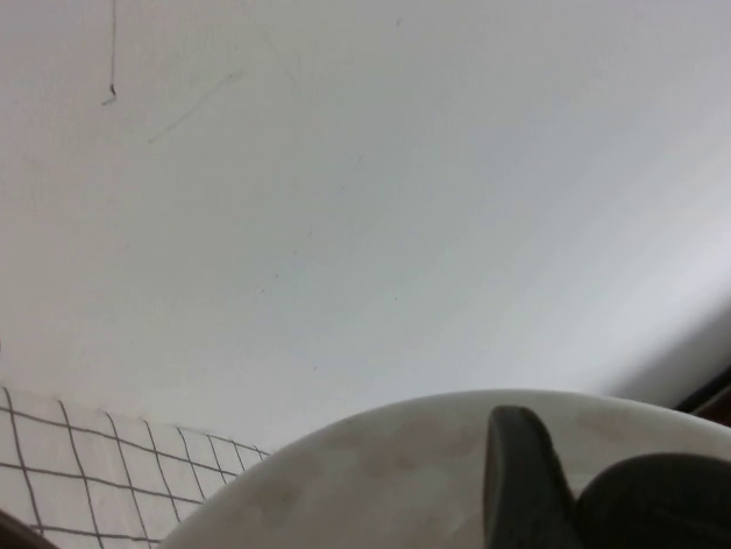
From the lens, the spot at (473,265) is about 68.0 cm away.
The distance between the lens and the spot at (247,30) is 35.0 cm.
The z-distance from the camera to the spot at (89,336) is 47.3 cm.
